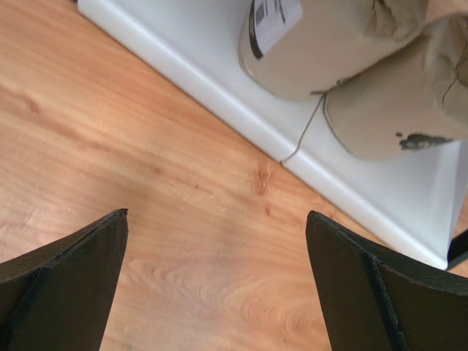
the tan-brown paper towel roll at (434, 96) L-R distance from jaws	right by 15.5 cm
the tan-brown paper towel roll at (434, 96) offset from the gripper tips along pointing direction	10.9 cm
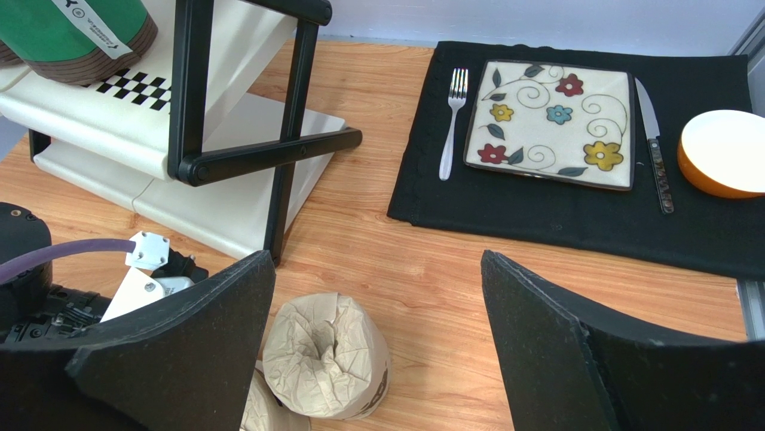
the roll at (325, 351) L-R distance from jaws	left by 4.6 cm
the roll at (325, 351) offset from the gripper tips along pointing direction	4.1 cm
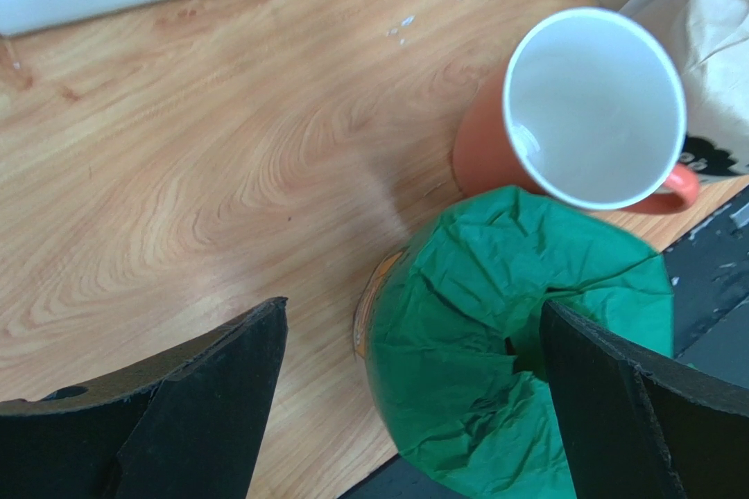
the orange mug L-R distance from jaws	right by 8.6 cm
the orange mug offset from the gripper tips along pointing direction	13.0 cm
